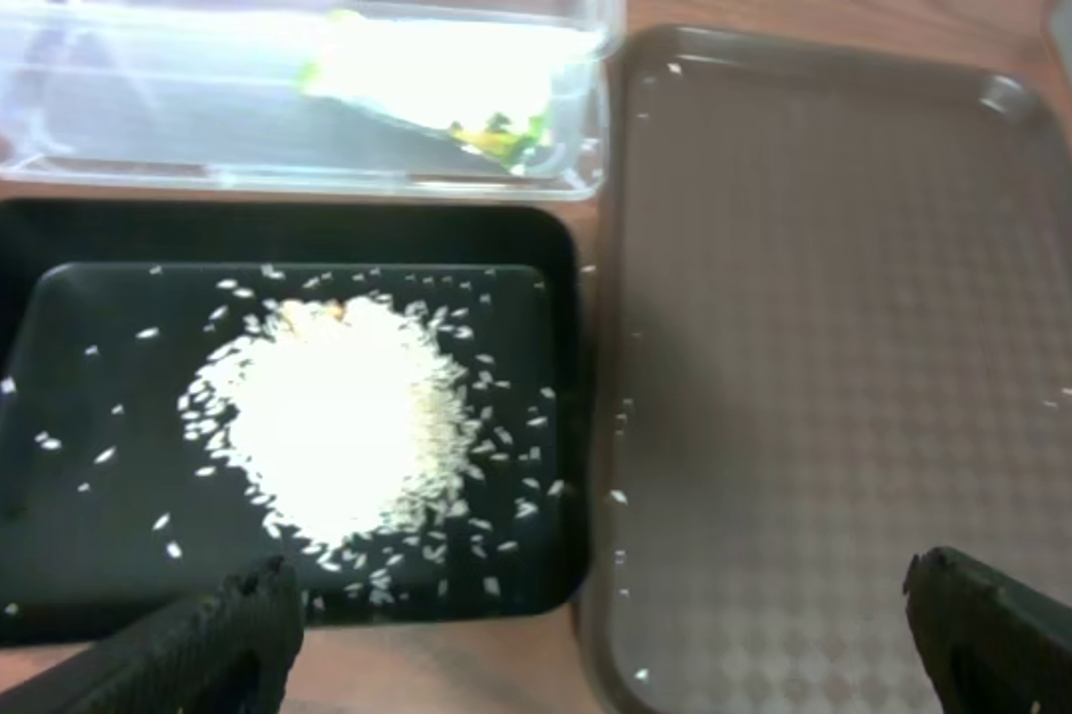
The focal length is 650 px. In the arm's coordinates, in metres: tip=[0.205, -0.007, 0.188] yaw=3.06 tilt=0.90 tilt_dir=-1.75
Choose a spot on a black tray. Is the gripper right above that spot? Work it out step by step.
Black tray: at (64, 556)
Where the gripper would land: (535, 635)
Error right in the image ≈ -0.195 m
Error up in the image ≈ 0.026 m
Image right, in the arm's axes = (cos(yaw), sin(yaw)) = (cos(3.06), sin(3.06)) = (-0.997, 0.082)
Image up, in the arm's axes = (-sin(yaw), cos(yaw)) = (-0.082, -0.997)
Move = error right × image right + error up × image up = -0.195 × (-0.997, 0.082) + 0.026 × (-0.082, -0.997) = (0.192, -0.042) m
Goal = tip + move = (0.205, -0.007) + (0.192, -0.042) = (0.397, -0.049) m
Length of the move = √(0.192² + (-0.042)²) = 0.197 m
Lined up (within 0.02 m)? 0.197 ≥ 0.02, so no
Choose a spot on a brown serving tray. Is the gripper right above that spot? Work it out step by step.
Brown serving tray: at (866, 399)
Where the gripper would land: (535, 635)
Error right in the image ≈ 0.166 m
Error up in the image ≈ 0.116 m
Image right, in the arm's axes = (cos(yaw), sin(yaw)) = (cos(3.06), sin(3.06)) = (-0.997, 0.082)
Image up, in the arm's axes = (-sin(yaw), cos(yaw)) = (-0.082, -0.997)
Move = error right × image right + error up × image up = 0.166 × (-0.997, 0.082) + 0.116 × (-0.082, -0.997) = (-0.175, -0.102) m
Goal = tip + move = (0.205, -0.007) + (-0.175, -0.102) = (0.030, -0.109) m
Length of the move = √((-0.175)² + (-0.102)²) = 0.203 m
Lined up (within 0.02 m)? 0.203 ≥ 0.02, so no
